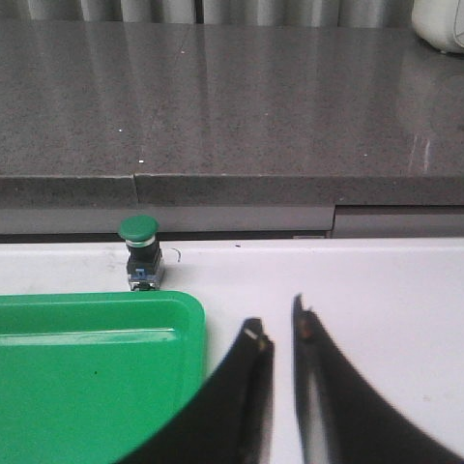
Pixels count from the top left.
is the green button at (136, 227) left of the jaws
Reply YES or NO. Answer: YES
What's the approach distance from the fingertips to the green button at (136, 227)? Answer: 0.34 meters
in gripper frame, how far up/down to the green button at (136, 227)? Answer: 0.10 meters down
